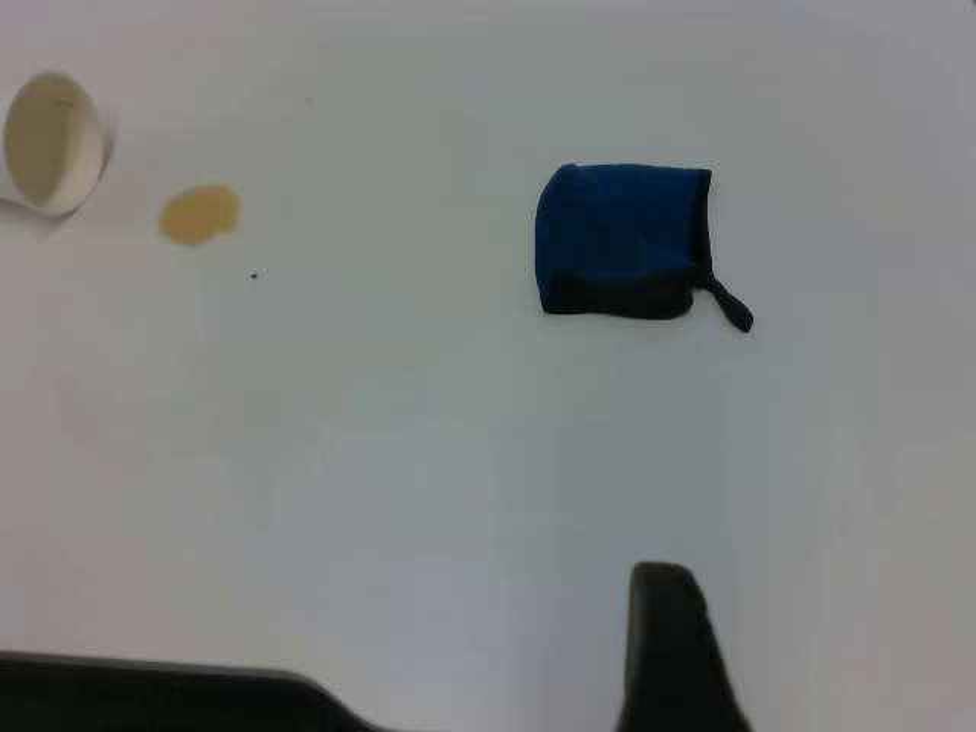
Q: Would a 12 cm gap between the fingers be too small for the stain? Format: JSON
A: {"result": false}
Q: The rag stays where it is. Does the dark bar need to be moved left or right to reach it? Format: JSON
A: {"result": "right"}
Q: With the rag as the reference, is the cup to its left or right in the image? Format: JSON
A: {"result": "left"}
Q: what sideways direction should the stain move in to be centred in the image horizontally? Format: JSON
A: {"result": "right"}
